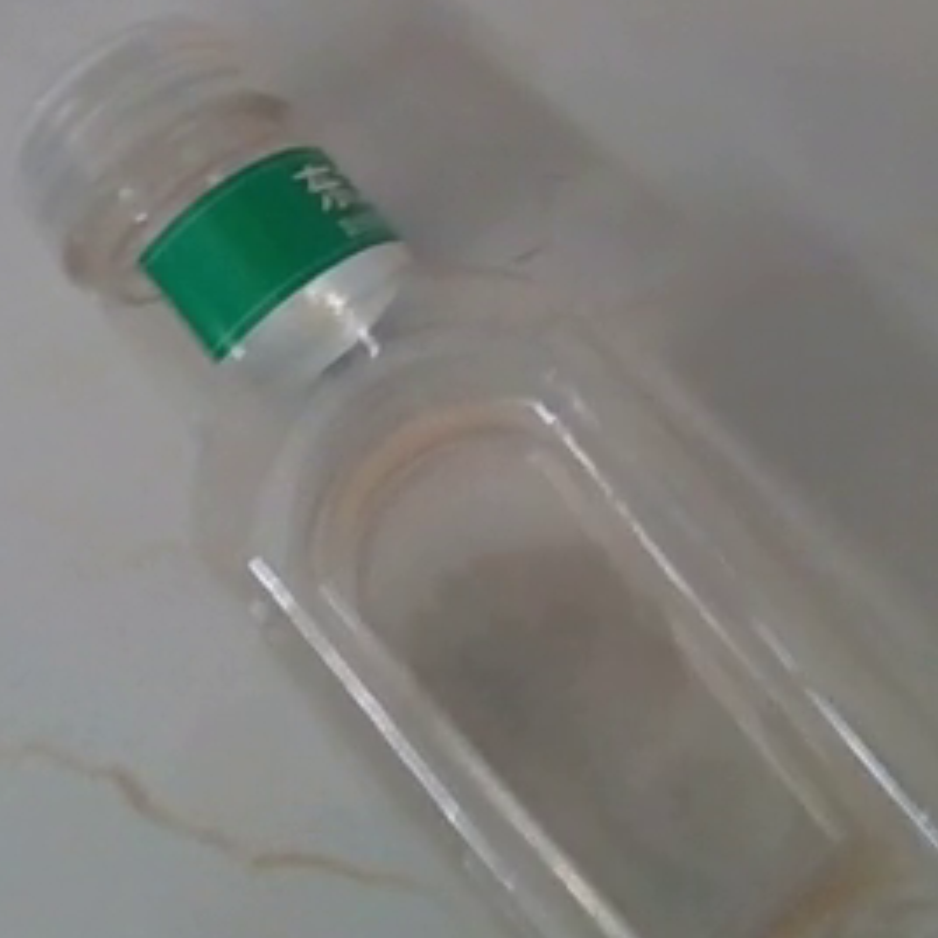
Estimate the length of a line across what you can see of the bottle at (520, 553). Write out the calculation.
Actual size ≈ 7.3 cm
Edge pixels: (332, 708), (692, 413)
Size in the image = √((692 − 332)² + (708 − 413)²) = 465 px
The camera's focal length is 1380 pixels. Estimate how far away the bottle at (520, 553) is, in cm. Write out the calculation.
Distance = focal length × actual size ÷ size in the image = 1380 × 7.3 ÷ 465 = 21.7 cm
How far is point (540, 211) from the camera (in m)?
0.230
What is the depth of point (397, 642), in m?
0.213
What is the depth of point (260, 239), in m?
0.180
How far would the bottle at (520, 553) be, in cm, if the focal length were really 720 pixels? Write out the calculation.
Distance = focal length × actual size ÷ size in the image = 720 × 7.3 ÷ 465 = 11.3 cm
